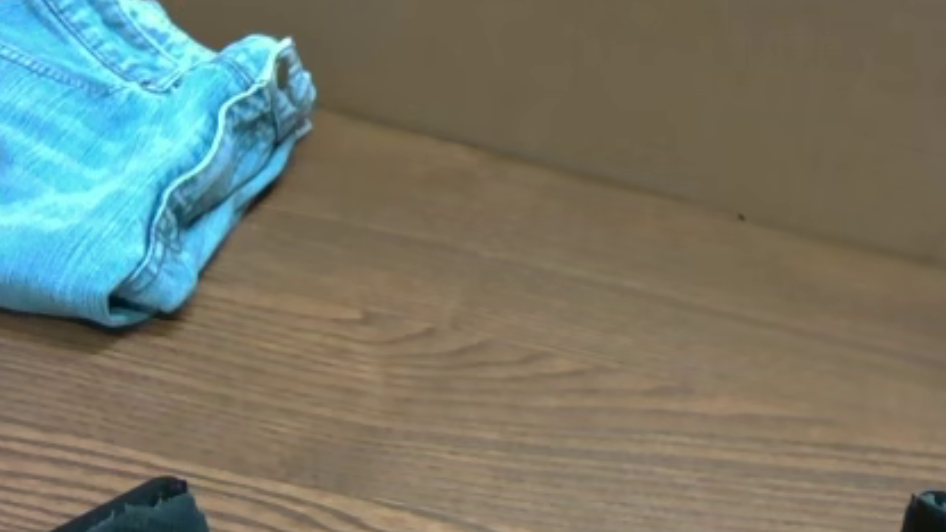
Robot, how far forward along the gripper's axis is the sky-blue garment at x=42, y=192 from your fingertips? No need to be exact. 11 in.
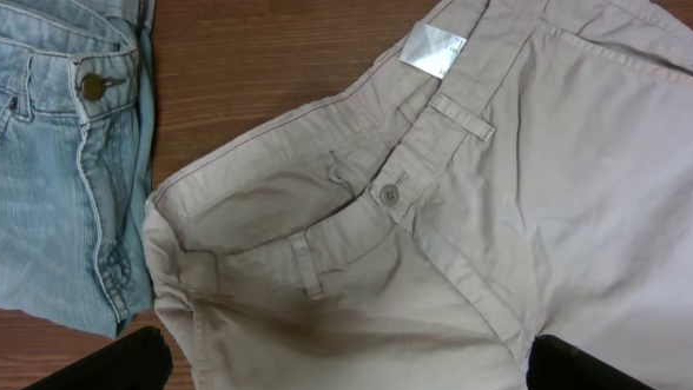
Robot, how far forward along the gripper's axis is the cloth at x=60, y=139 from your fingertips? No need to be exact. 7 in.
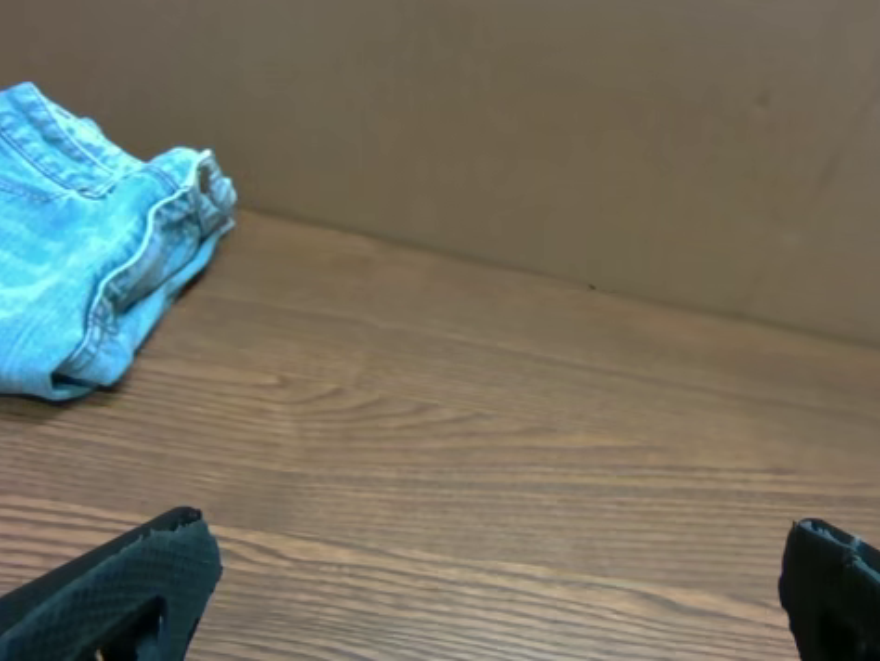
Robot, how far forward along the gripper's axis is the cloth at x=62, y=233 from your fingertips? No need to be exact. 12 in.
